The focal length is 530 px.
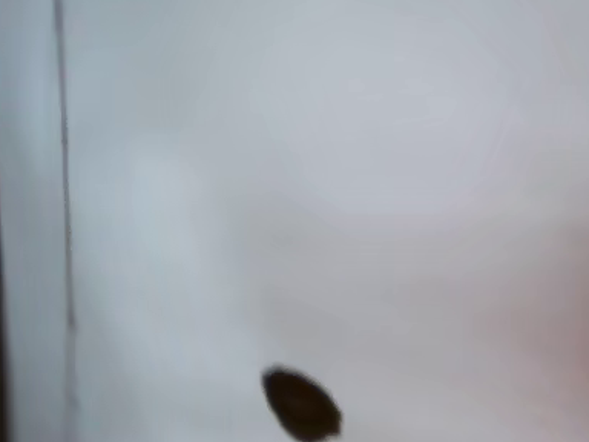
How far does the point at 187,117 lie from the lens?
161mm

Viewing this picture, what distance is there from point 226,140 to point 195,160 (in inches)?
0.58

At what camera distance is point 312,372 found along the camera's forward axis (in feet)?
0.48

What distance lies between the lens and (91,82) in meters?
0.19

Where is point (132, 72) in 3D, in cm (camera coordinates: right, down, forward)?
(-4.9, -4.5, 17.3)

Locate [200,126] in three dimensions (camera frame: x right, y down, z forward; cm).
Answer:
(-2.7, -2.7, 15.8)

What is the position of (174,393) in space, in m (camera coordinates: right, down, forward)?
(-0.043, 0.061, 0.190)

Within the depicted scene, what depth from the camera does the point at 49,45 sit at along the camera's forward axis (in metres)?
0.20

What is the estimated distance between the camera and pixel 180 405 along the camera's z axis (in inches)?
7.45

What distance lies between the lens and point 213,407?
177 millimetres

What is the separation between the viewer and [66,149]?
0.666 ft

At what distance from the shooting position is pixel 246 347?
162 millimetres

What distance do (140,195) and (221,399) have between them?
7.2 cm

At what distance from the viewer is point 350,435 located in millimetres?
142

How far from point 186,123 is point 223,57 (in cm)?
2.4
